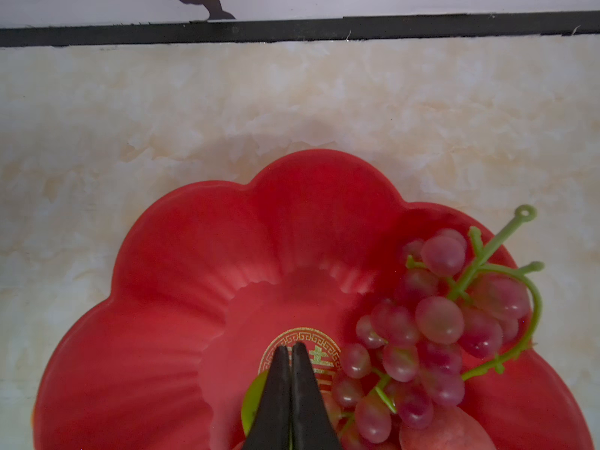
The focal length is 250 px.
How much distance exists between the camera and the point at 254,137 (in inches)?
7.67

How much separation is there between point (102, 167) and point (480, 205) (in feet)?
0.94

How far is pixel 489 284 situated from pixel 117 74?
0.29 metres

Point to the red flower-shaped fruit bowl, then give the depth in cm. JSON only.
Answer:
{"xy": [213, 254], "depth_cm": 15.7}

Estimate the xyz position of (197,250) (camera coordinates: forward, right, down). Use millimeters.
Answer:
(151, -62, 14)

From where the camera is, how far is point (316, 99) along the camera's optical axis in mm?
201

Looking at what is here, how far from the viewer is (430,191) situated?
0.627 ft

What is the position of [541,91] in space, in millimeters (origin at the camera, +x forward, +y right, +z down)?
(206, 194, -101)

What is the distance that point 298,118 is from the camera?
0.650 ft

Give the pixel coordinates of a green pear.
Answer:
(252, 402)

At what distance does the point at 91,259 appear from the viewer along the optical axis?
178 mm

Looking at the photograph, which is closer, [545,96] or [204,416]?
[204,416]

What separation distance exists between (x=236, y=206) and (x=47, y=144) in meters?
0.18

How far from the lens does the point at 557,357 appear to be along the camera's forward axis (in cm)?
17.6

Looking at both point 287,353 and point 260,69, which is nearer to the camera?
point 287,353

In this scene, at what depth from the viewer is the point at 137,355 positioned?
14.3 cm

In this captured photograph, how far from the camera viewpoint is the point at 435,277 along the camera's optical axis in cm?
13.1

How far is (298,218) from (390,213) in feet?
0.18

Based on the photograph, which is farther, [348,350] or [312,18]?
[312,18]
